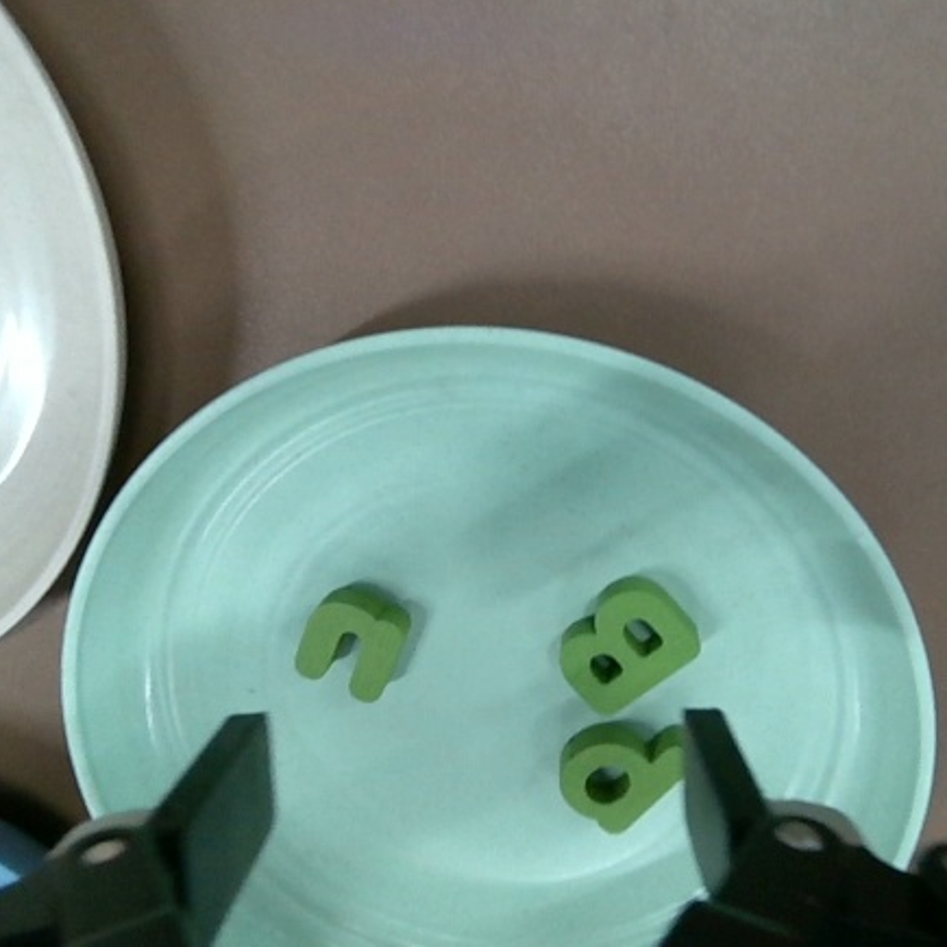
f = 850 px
Question: Gripper should avoid the small green foam letter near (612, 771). Up or down in the image?
Answer: Up.

Question: Which side should the gripper move toward to decrease its distance from the small green foam letter?
Answer: Right.

Question: Which side of the image would the small green foam letter move toward on its way to the chunky green U-piece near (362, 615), the left or the right?
Answer: Left.

Question: If we drive the gripper forward 2 centimetres, do the fingertips go past the point where they'd be even with the small green foam letter? (yes/no)
Answer: No.

Question: The location of the chunky green U-piece near (362, 615): how do I move the green plate near (477, 473) there, using the camera's left/right, up/down and forward/back?
Answer: Left by 2.8 centimetres / down by 3.5 centimetres / forward by 0.7 centimetres.

